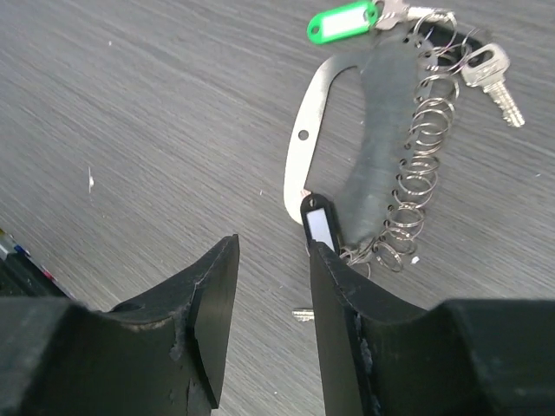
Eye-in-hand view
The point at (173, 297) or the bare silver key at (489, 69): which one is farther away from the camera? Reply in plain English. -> That would be the bare silver key at (489, 69).
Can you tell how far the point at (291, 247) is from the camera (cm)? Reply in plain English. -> I'd say 24.0 centimetres.
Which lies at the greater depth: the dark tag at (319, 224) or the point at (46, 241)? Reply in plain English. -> The point at (46, 241) is the farther one.
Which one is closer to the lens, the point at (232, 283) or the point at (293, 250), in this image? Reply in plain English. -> The point at (232, 283) is nearer.
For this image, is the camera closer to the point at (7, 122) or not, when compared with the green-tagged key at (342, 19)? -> No
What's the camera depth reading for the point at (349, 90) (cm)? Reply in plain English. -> Somewhere near 23.0 centimetres.
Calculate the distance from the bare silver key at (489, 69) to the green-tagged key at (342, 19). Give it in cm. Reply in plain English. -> Looks like 9.9 centimetres.
